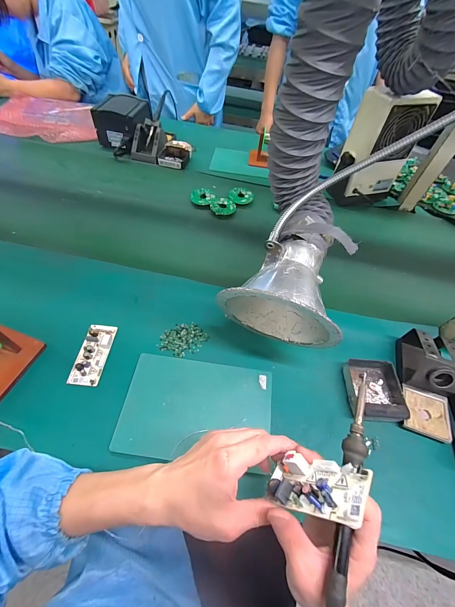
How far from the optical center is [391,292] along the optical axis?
603mm

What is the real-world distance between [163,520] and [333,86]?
0.479 metres

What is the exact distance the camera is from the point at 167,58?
0.889 metres

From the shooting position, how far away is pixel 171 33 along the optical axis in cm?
83.1

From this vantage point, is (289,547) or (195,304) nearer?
(289,547)

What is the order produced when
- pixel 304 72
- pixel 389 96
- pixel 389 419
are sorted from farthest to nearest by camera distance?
pixel 389 96 → pixel 389 419 → pixel 304 72

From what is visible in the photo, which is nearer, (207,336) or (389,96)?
(207,336)

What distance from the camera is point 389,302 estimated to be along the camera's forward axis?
23.92 inches

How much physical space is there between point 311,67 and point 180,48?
85.1cm

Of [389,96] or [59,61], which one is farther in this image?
[59,61]

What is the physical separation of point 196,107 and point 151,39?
0.222 meters

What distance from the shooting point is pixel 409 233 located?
2.283 ft

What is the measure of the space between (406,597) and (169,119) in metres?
1.759

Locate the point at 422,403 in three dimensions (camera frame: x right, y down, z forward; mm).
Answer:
(312, 159, 424)

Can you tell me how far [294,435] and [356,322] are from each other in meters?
0.276

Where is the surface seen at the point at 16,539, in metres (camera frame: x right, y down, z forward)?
(-0.173, 0.192, 0.216)

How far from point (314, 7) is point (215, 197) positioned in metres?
0.447

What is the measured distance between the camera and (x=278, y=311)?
44.0 centimetres

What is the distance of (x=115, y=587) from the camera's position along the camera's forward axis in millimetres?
396

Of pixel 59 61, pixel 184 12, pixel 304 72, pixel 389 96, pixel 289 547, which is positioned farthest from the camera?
pixel 59 61

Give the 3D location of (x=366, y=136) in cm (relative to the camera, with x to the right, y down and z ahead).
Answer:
(32.5, -39.2, 61.9)

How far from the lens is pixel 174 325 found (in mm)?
483

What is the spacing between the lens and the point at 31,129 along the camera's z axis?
83.7 cm
